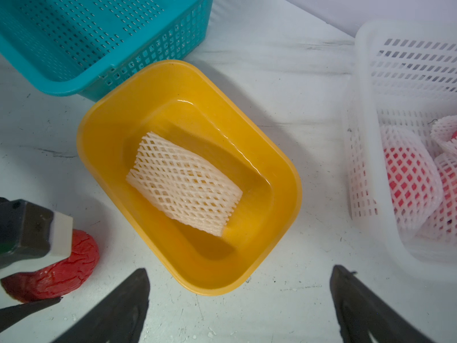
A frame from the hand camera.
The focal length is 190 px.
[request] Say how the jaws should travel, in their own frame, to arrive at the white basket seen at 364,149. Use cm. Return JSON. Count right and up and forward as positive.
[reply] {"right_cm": 12.5, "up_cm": 1.8, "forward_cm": 11.7}
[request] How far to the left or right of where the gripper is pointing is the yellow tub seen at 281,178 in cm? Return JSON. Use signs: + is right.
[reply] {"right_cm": 5.3}
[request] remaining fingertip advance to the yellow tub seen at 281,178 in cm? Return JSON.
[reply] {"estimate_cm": 14.6}
